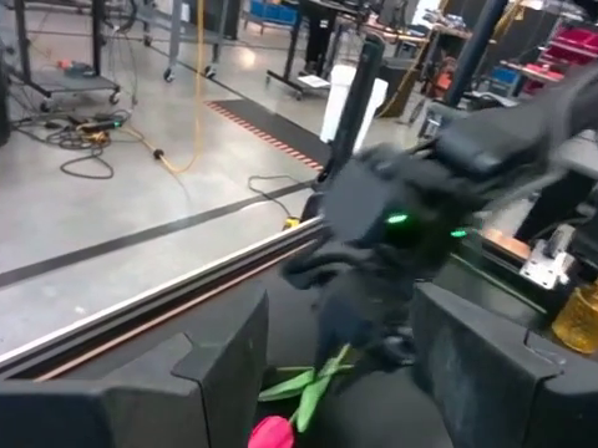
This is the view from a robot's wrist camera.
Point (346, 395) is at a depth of 0.4 meters.
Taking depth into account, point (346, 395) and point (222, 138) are 2.9 meters apart.
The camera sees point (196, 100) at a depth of 3.7 meters.
